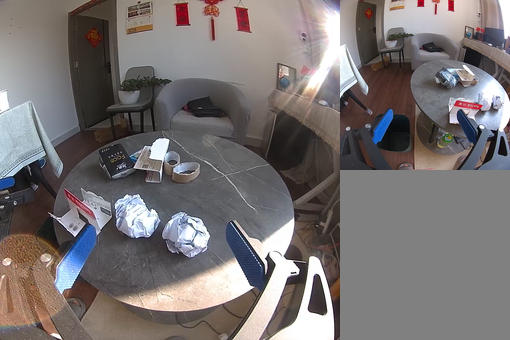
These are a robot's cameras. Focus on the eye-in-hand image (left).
the black crinkled foil bag at (116, 162) distance from viewpoint	0.30 m
pixel (158, 122) distance from viewpoint	1.20 m
the round grey marble-patterned table at (213, 188) distance from viewpoint	0.28 m
the grey tub armchair at (201, 124) distance from viewpoint	1.12 m
pixel (232, 244) distance from viewpoint	0.10 m
the grey door at (94, 73) distance from viewpoint	2.11 m
distance between the grey tub armchair at (201, 124) and pixel (232, 244)	1.10 m
